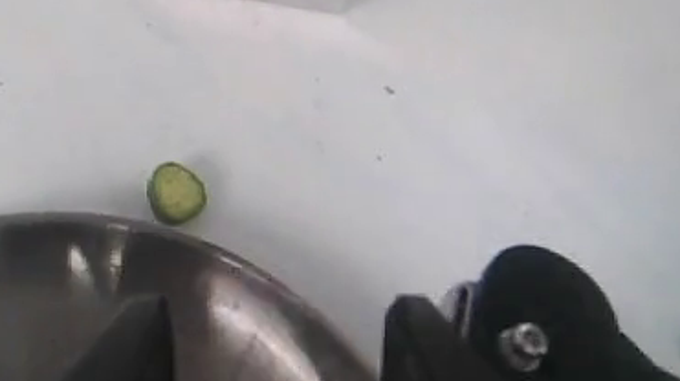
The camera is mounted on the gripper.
Straight-line range from the fingertips to the cut green slice: 0.198 metres.
